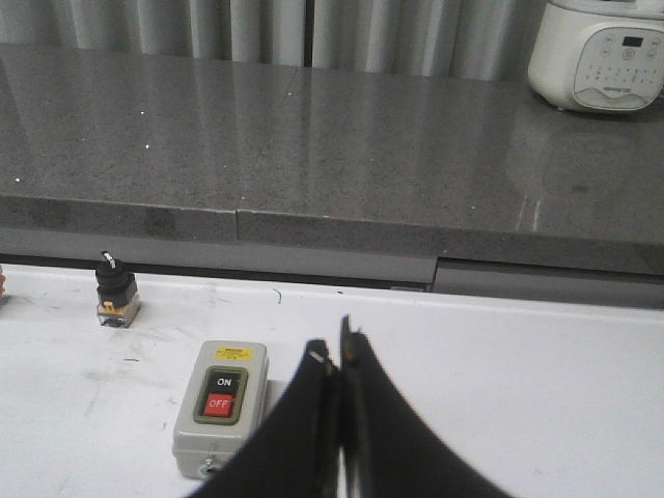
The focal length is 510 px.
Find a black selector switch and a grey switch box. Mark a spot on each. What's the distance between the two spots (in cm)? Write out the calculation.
Black selector switch: at (115, 289), depth: about 49.1 cm
Grey switch box: at (220, 408), depth: about 37.3 cm
Difference in the image plane: about 14.5 cm
Depth difference = 49.1 - 37.3 = 11.8 cm
Distance = sqrt(difference in the image plane^2 + depth difference^2) = sqrt(14.5^2 + 11.8^2) = 18.7 cm
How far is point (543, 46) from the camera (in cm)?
90.6
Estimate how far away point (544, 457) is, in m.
0.417
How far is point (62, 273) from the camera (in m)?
0.579
